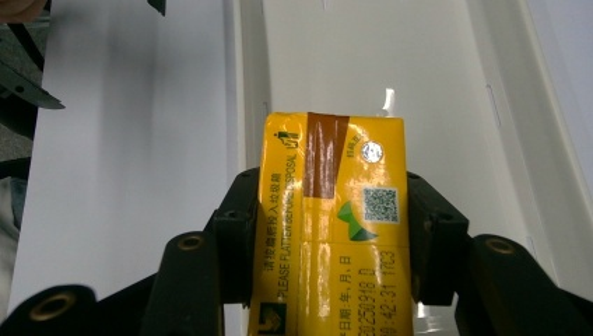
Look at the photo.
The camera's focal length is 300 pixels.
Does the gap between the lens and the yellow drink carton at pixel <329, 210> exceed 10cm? No
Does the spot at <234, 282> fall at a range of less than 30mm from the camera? No
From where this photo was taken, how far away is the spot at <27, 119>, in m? 0.414m
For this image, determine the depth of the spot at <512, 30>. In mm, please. 212mm
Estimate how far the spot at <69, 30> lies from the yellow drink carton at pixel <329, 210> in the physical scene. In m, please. 0.301m
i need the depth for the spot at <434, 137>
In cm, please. 22.1cm
